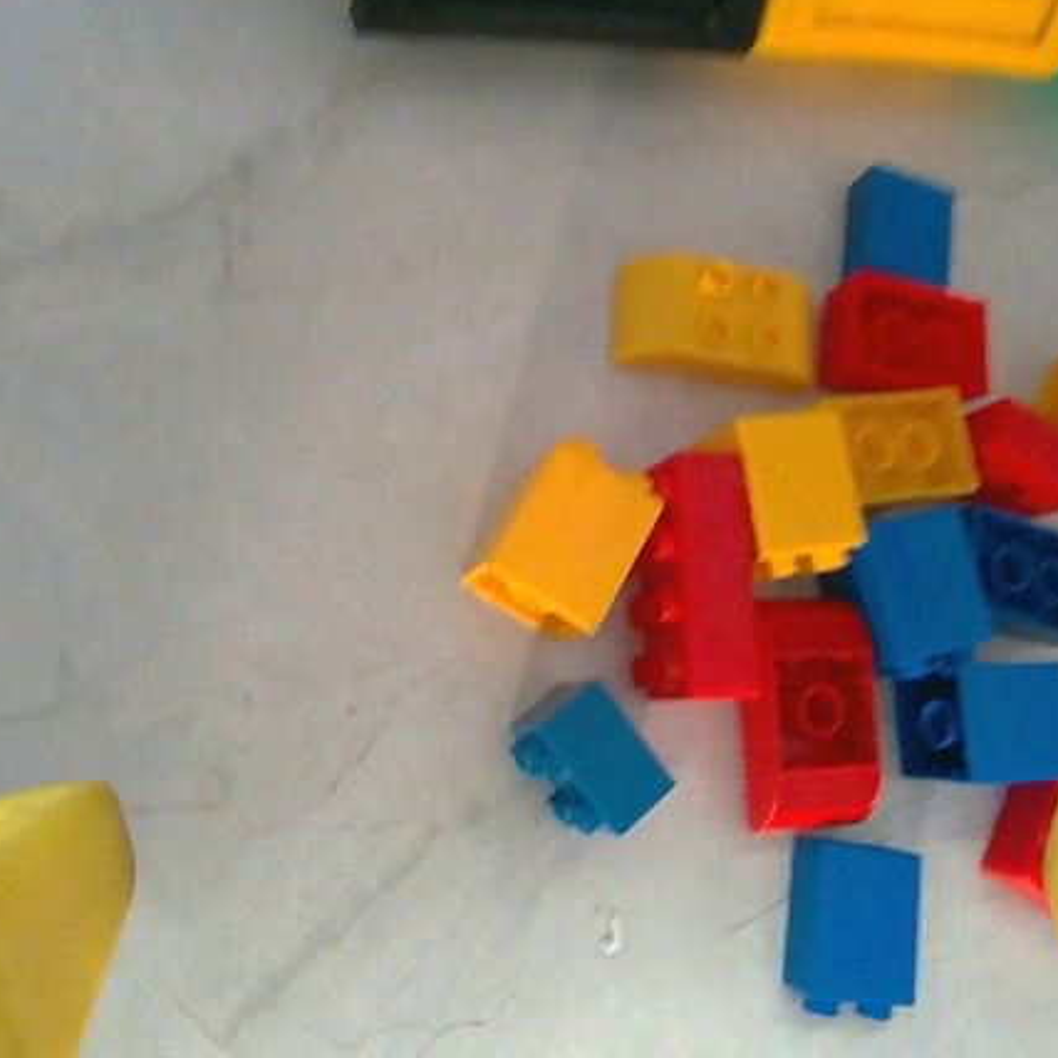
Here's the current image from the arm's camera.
(1) If the yellow brick at (910, 452) is pushed straight away from the yellow lego at (702, 315), which way does the yellow brick at (910, 452) slide in the image, left or right?
Solution: Right.
(2) Once the image is turned upside down by a half-turn rotation, is the yellow brick at (910, 452) on the left or right of the blue brick at (576, 742)?
Solution: Left.
(3) If the picture were flipped upside down, would the blue brick at (576, 742) be above the yellow lego at (702, 315)?
Solution: Yes.
(4) Scanning upward from the bottom edge of the image, which of the blue brick at (576, 742) or the yellow brick at (910, 452) do you hit last?
Solution: The yellow brick.
